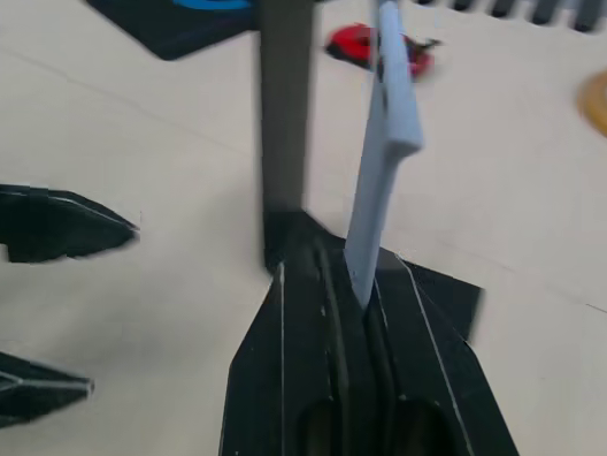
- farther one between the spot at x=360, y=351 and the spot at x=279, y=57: The spot at x=279, y=57.
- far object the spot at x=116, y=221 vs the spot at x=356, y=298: The spot at x=116, y=221.
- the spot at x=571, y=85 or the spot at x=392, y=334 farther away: The spot at x=571, y=85.
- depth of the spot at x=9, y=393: 4.6 inches.
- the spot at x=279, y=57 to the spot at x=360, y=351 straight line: 4.9 inches.
